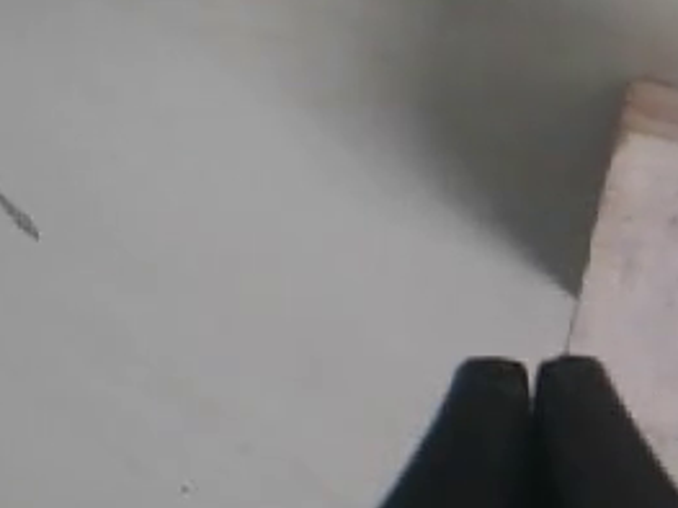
How far is the point at (622, 313) from where the picture was taken (inches)? About 6.4 inches.
Could you estimate how far the point at (514, 107) is from the camera (inches)? About 7.8 inches from the camera.
How far off is the point at (509, 248) from whoever took this picture (inches)? Looks like 8.1 inches.
Can you tell me whether the point at (3, 333) or the point at (614, 473) is closer to the camera? Should be the point at (614, 473).
How far does the point at (292, 478) lie from the point of view of this shot (inches)? About 9.1 inches from the camera.
